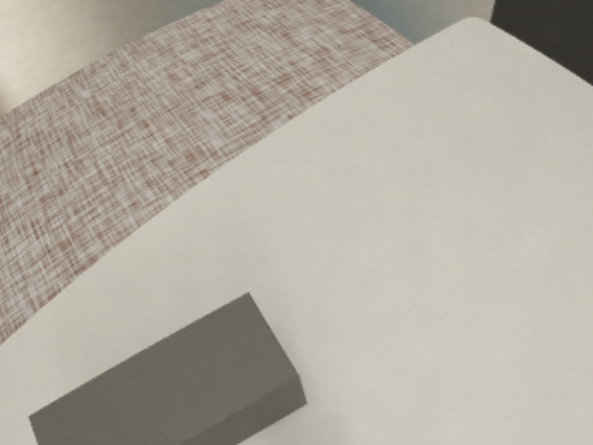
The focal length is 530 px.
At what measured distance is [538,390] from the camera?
8.19 inches

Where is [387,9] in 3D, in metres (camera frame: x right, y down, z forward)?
(0.276, -0.710, 1.660)

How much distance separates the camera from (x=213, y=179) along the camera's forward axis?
291mm

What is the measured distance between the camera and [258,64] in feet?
1.140

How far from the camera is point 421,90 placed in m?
0.322

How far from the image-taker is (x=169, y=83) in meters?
0.345

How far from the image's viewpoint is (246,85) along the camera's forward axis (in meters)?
0.336

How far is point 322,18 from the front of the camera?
375mm

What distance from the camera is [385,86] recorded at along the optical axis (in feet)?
1.067

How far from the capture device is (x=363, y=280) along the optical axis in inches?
9.75
